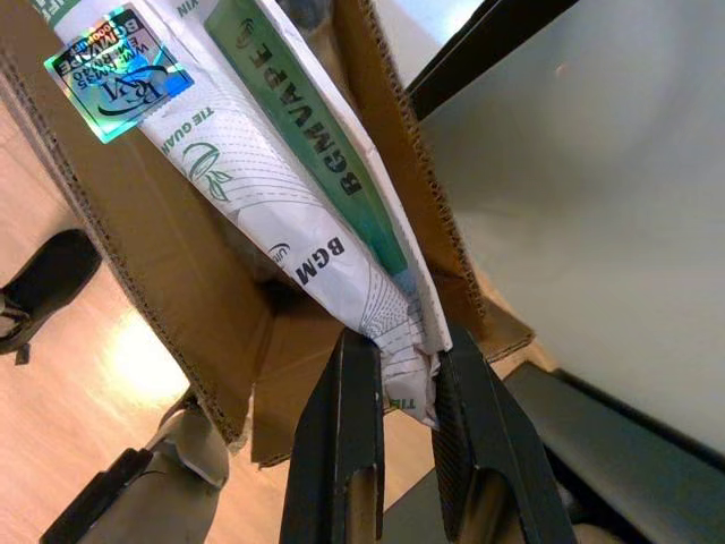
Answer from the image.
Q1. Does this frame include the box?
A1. Yep.

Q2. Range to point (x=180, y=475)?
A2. ~32.1 cm.

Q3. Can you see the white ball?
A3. Nope.

